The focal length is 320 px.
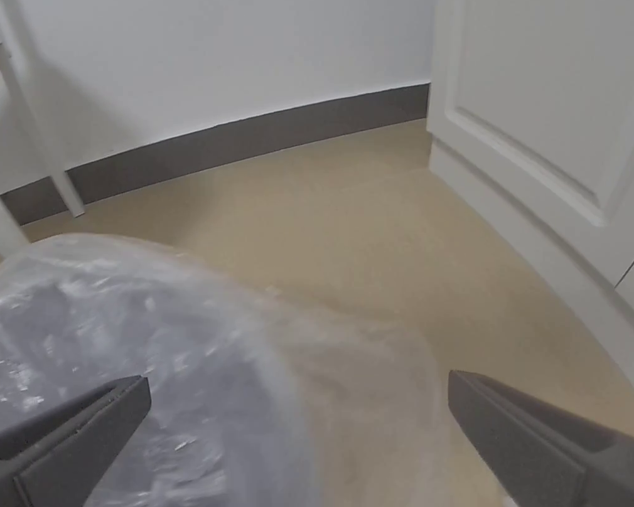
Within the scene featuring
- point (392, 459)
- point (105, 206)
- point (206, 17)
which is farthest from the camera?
point (105, 206)

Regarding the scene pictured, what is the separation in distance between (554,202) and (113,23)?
0.734 meters

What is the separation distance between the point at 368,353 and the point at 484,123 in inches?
13.81

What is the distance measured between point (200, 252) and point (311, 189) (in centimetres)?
23.6

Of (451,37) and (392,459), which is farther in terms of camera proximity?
(451,37)

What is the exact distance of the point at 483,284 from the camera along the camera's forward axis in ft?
1.394

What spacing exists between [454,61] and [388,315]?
1.246 ft

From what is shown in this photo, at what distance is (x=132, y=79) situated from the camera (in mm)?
500

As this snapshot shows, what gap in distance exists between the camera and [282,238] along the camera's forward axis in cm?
51.6

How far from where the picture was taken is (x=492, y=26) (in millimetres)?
324

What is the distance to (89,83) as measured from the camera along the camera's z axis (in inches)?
18.57

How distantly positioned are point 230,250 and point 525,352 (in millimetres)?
434

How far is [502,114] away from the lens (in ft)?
1.233

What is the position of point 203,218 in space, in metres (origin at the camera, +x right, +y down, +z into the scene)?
(-0.207, -0.062, 0.566)

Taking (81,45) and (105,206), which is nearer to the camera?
(81,45)

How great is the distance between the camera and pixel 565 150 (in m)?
0.304

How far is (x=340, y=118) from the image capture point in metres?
0.706

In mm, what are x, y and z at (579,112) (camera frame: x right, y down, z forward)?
(280, -140, 268)

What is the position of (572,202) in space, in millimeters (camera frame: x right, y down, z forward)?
(296, -51, 317)

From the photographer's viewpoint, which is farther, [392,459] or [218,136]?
[218,136]

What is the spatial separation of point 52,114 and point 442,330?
76.7 cm

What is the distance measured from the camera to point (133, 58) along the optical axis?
47.4 cm

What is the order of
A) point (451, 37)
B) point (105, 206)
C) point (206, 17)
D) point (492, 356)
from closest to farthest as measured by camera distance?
point (492, 356), point (451, 37), point (206, 17), point (105, 206)
